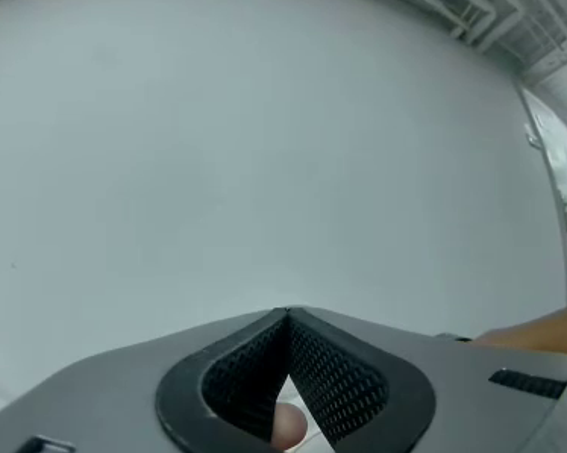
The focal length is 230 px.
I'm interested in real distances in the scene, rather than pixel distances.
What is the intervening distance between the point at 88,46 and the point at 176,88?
440 mm

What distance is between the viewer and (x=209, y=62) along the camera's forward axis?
0.60m

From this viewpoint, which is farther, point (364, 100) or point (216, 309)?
point (364, 100)

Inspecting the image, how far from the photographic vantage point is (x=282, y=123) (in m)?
0.62

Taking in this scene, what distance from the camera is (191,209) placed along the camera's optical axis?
523 mm

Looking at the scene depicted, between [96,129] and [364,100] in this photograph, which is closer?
[96,129]

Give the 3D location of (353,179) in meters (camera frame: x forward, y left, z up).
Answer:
(0.643, -0.207, 0.135)

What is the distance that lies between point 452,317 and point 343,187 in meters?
0.57

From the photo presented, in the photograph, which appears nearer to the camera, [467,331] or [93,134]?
[93,134]

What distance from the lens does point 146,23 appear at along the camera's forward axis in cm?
56.8

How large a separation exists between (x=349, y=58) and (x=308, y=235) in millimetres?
729

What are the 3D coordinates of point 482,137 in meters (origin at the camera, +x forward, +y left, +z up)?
(0.884, -1.007, 0.418)

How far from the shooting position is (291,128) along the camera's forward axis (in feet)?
2.05

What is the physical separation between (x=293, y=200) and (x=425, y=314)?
1.742ft

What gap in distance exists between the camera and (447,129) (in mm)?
809

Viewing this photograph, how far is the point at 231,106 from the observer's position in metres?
0.59

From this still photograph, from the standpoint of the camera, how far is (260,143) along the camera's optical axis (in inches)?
23.34

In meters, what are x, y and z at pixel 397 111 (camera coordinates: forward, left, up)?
(0.748, -0.439, 0.427)

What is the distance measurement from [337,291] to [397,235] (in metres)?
0.26

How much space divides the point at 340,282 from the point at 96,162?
0.71 metres

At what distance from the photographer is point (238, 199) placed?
0.55 m
